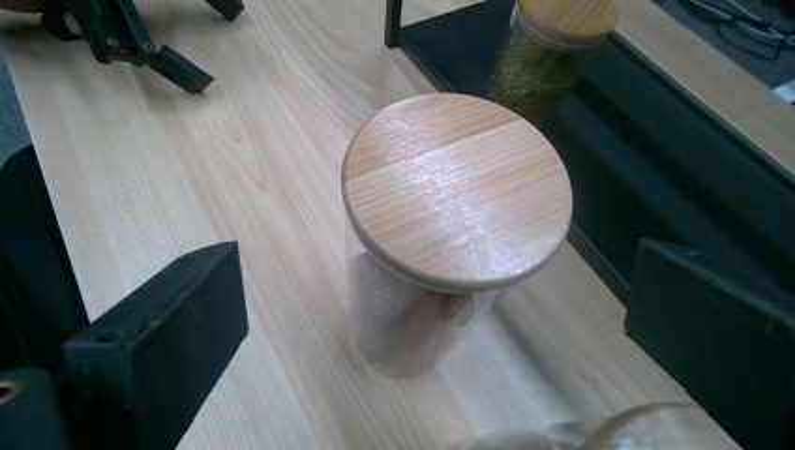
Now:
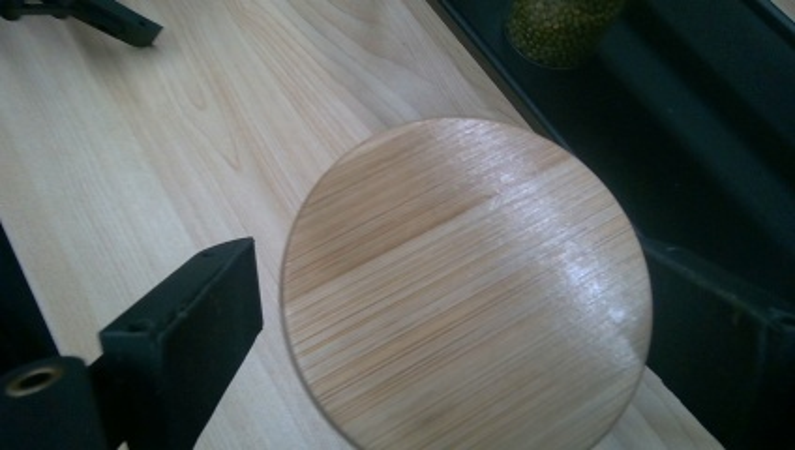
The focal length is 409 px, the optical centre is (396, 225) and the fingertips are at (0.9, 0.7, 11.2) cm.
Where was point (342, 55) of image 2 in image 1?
[354, 108]
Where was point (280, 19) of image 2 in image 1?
[306, 80]
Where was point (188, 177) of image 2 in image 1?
[221, 192]
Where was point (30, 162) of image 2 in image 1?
[89, 174]
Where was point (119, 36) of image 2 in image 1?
[179, 83]
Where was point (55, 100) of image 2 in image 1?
[116, 128]
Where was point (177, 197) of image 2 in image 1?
[210, 207]
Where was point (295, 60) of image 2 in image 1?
[316, 110]
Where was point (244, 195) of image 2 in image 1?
[268, 208]
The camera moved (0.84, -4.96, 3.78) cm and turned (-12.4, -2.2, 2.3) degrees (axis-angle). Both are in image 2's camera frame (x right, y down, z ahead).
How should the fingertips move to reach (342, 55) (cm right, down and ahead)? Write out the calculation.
Same point in image 1: (354, 108)
Lens distortion: small
Without the rotation = (354, 108) rotated by (12.4, 2.2, -2.3) degrees = (360, 7)
Parallax in y = 7 − 55 = -48 px
Pixels from centre = 7 − 225 = -218 px
Depth = (focal length × move down − pixels from centre × move ahead) ÷ parallax = (409 × (-4.96) − (-218) × 3.78) ÷ (-48) = (-2028.64 − (-824.04)) ÷ (-48) = -1204.6 ÷ (-48) = 25.1 cm
Right of the camera = (x − centre x) × depth ÷ focal length = (342 − 396) × 25.1 ÷ 409 = -3.3 cm
Down from the camera = (y − centre y) × depth ÷ focal length = (55 − 225) × 25.1 ÷ 409 = -10.4 cm
Offset = (right, down, depth) − fingertips = (-3.3, -10.4, 25.1) − (0.9, 0.7, 11.2) = (-4.2, -11.1, 13.9) cm
Between the fingers? no
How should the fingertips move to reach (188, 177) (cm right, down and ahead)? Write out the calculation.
Same point in image 1: (221, 192)
Lens distortion: small
Without the rotation = (221, 192) rotated by (12.4, 2.2, -2.3) degrees = (230, 108)
Parallax in y = 108 − 177 = -69 px
Pixels from centre = 108 − 225 = -117 px
Depth = (focal length × move down − pixels from centre × move ahead) ÷ parallax = (409 × (-4.96) − (-117) × 3.78) ÷ (-69) = (-2028.64 − (-442.26)) ÷ (-69) = -1586.38 ÷ (-69) = 23.0 cm
Right of the camera = (x − centre x) × depth ÷ focal length = (188 − 396) × 23.0 ÷ 409 = -11.7 cm
Down from the camera = (y − centre y) × depth ÷ focal length = (177 − 225) × 23.0 ÷ 409 = -2.7 cm
Offset = (right, down, depth) − fingertips = (-11.7, -2.7, 23.0) − (0.9, 0.7, 11.2) = (-12.6, -3.4, 11.8) cm
Between the fingers? no
